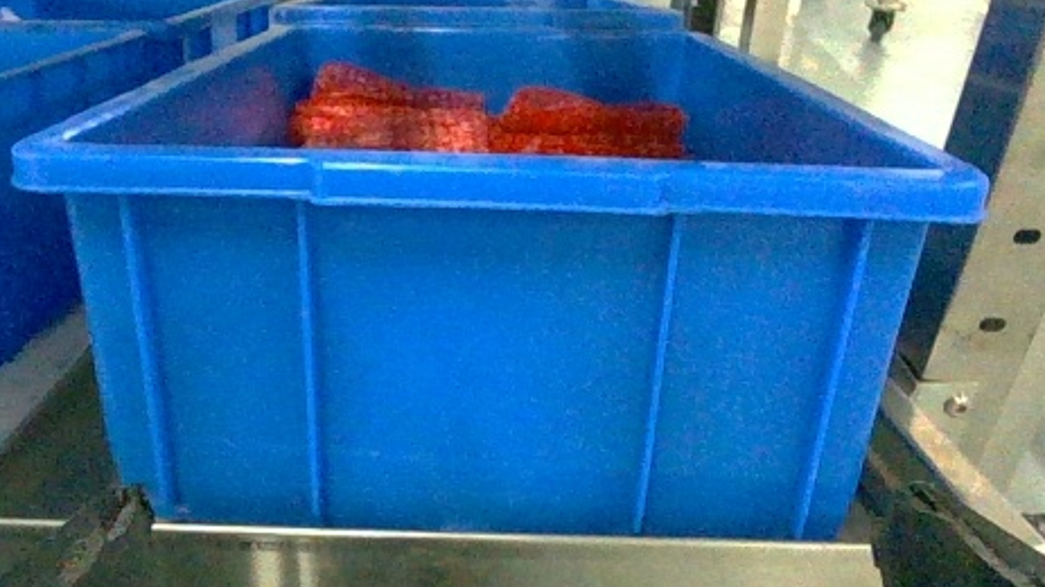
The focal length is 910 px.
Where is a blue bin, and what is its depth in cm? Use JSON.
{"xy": [348, 339], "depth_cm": 34.7}
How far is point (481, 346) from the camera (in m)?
0.345
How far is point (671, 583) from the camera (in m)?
0.364
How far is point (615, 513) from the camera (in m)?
0.377
